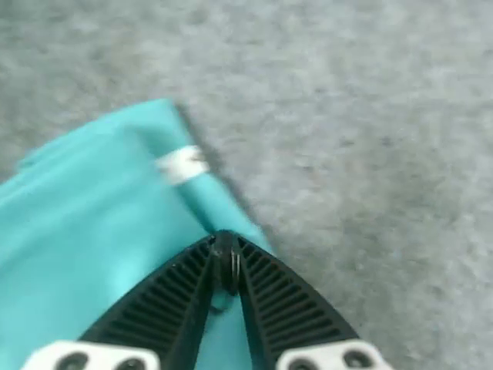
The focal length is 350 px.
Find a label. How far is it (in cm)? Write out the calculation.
Position in the image: (181, 163)
Edges: (163, 173), (203, 156)
Size in pixels = sqrt((203 - 163)^2 + (173 - 156)^2) = 43 px
Real size: about 1.5 cm
Depth = focal length * real size / size in pixels = 350 * 1.5 / 43 = 12.2 cm
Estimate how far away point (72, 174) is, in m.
0.111
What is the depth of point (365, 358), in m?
0.074
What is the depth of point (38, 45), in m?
0.117
